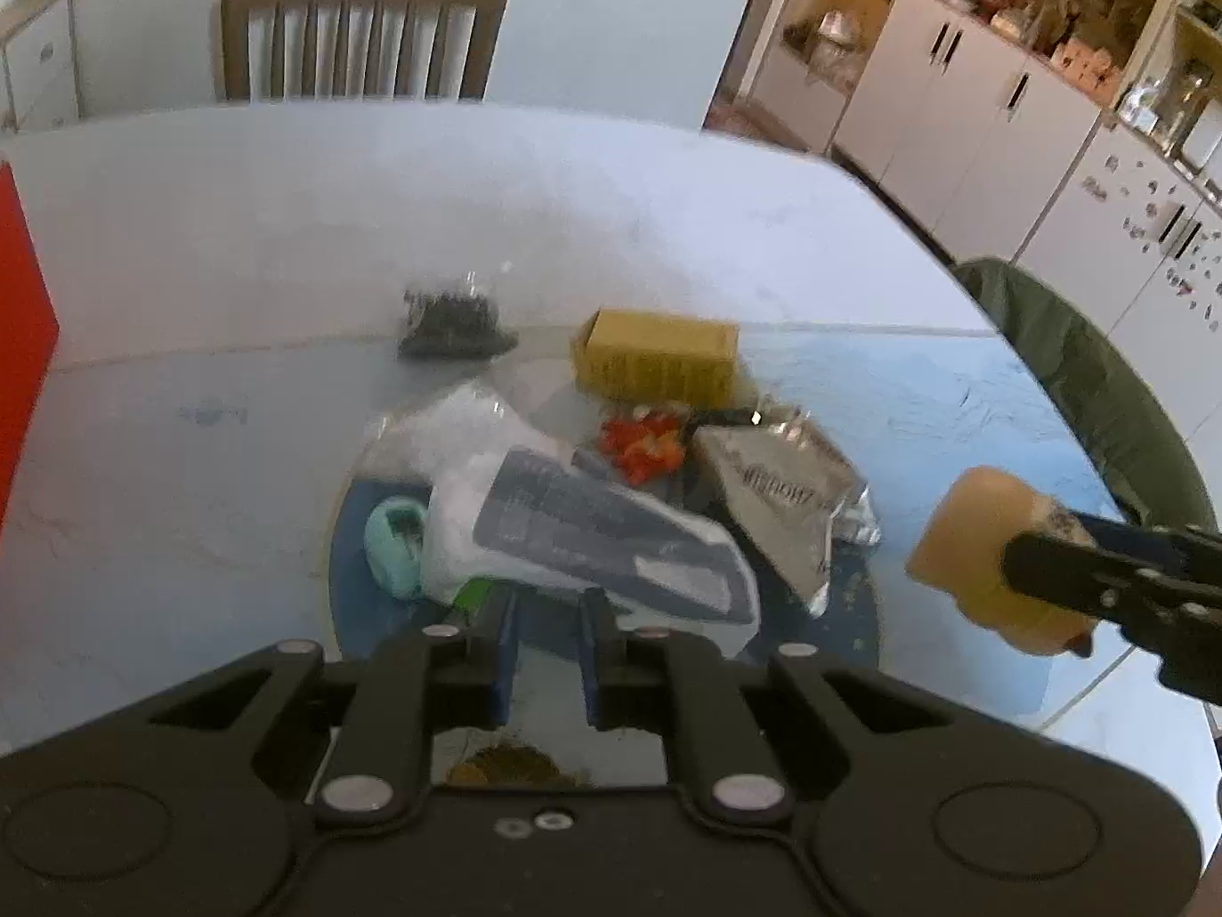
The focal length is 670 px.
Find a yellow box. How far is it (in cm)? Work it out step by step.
Position in the image: (636, 357)
Endpoints: (573, 351), (735, 365)
Span in pixels = sqrt((735 - 573)^2 + (365 - 351)^2) = 163 px
Actual span: about 7.7 cm
Depth = focal length * actual span / span in pixels = 670 * 7.7 / 163 = 31.7 cm
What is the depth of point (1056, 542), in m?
0.154
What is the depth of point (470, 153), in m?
0.465
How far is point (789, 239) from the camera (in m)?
0.493
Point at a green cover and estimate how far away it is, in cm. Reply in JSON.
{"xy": [1120, 409], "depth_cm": 48.1}
